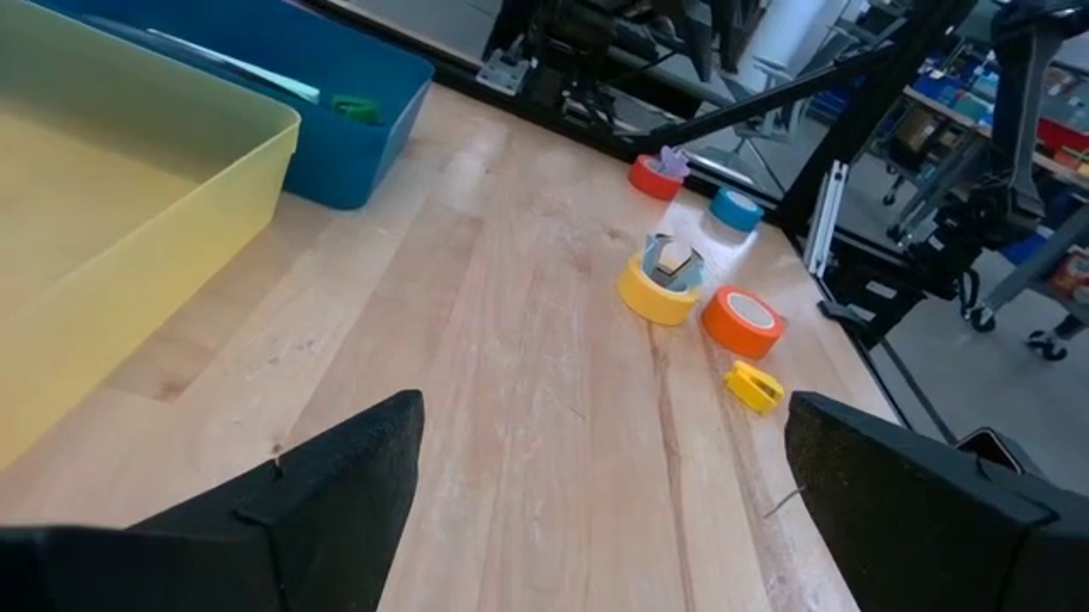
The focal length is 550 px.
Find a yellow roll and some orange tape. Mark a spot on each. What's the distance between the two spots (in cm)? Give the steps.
Yellow roll: at (659, 305), depth ~ 41.4 cm
Orange tape: at (742, 323), depth ~ 42.6 cm
Difference across the image ~ 6.9 cm
Depth difference = 42.6 - 41.4 = 1.2 cm
Distance = sqrt(difference across the image**2 + depth difference**2) = sqrt(6.9**2 + 1.2**2) = 7.0 cm
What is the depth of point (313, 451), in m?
0.078
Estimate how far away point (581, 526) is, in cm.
25.5
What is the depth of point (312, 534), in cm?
6.7
